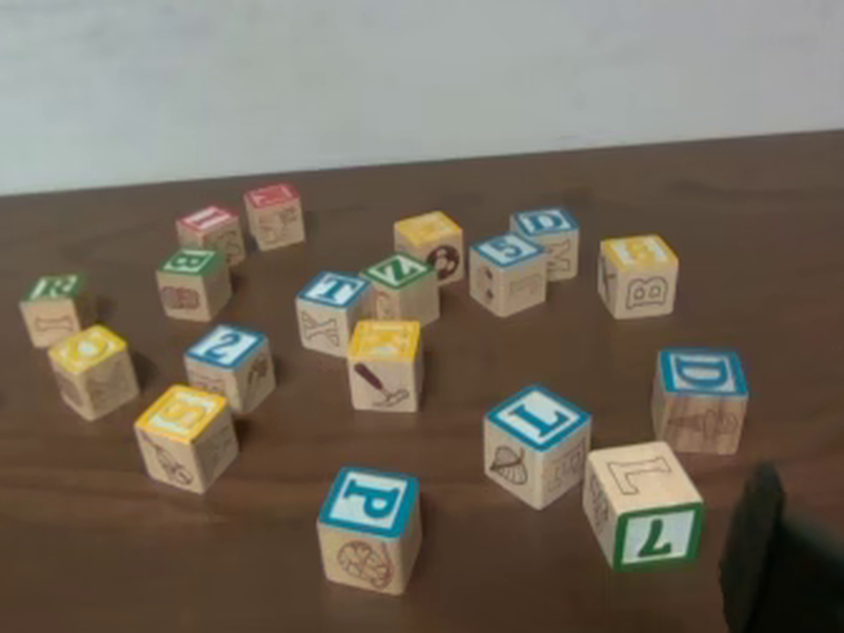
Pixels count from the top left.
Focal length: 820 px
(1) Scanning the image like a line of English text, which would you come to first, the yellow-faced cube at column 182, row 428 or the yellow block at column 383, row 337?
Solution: the yellow-faced cube
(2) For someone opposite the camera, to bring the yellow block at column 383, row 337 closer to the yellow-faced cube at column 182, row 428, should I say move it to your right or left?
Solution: right
